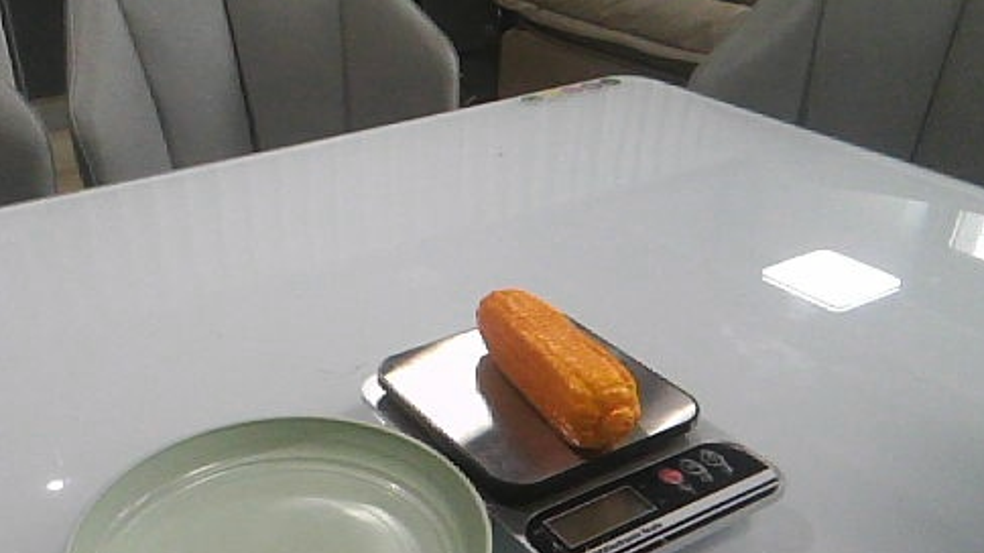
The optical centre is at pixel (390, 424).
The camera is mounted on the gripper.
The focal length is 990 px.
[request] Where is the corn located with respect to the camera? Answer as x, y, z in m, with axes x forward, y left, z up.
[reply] (0.502, -0.087, 0.028)
